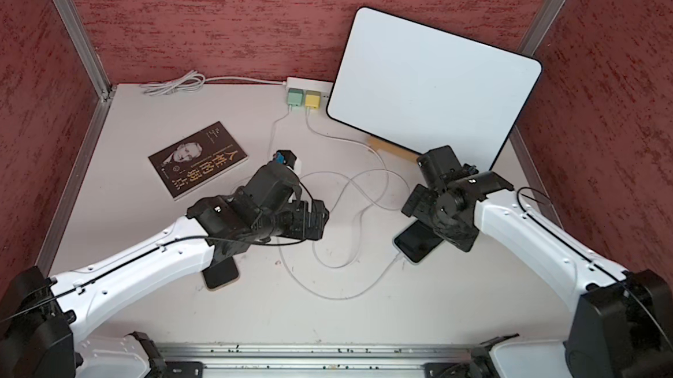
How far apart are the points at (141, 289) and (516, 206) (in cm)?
49.1
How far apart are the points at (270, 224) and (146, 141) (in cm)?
58.1
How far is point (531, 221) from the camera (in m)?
0.54
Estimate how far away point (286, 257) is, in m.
0.91
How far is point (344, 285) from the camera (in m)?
0.88
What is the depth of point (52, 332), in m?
0.40
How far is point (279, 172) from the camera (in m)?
0.61
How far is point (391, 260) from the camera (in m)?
0.91
